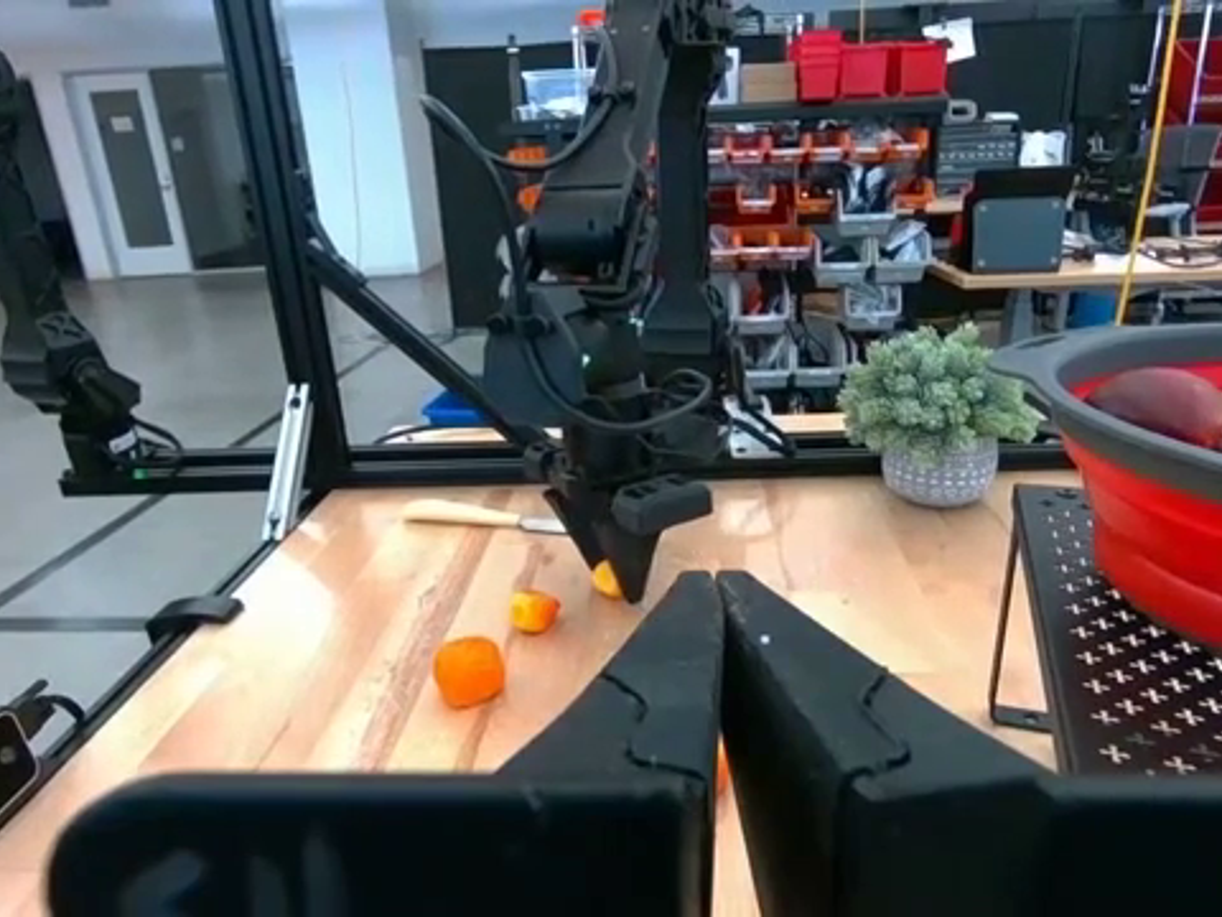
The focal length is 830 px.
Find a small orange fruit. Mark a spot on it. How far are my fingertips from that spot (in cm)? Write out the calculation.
Where the fingertips would meet: at (710, 601), depth ≈ 10.9 cm
Small orange fruit: at (469, 676), depth ≈ 48.0 cm
Forward = object depth - fingertip depth = 48.0 - 10.9 = 37.1 cm
Right of the fingertips ≈ -10.4 cm
Down from the fingertips ≈ 10.7 cm
Distance = √(forward² + right² + down²) = √(37.1² + (-10.4)² + 10.7²) = 40.0 cm
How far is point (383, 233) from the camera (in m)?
5.107
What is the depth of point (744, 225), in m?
2.316
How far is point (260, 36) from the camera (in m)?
0.660
